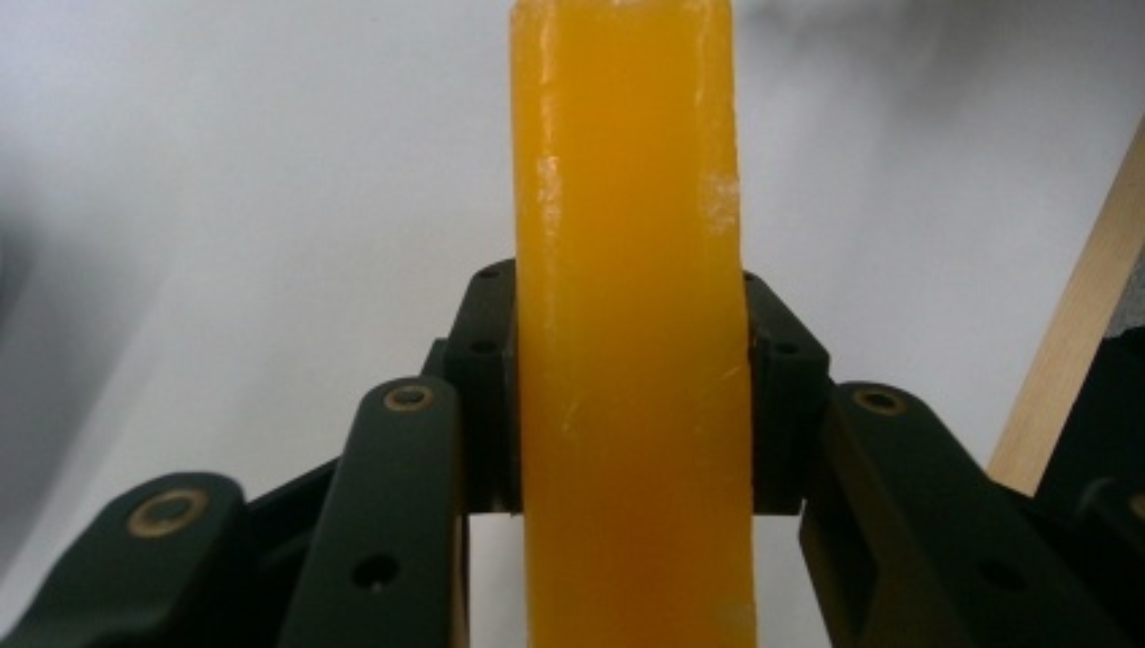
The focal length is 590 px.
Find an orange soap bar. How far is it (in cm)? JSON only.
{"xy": [630, 279], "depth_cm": 8.0}
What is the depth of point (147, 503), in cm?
6.0
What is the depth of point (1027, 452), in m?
0.177
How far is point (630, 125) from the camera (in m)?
0.080
